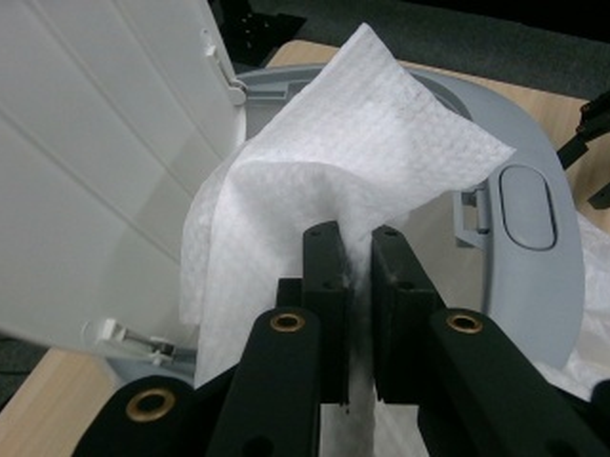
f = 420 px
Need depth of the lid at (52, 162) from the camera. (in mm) 124
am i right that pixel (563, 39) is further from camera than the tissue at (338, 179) Yes.
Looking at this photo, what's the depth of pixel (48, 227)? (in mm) 120
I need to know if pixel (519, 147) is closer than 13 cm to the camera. No.
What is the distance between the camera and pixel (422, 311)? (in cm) 7.5
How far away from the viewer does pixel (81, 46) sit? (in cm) 13.3
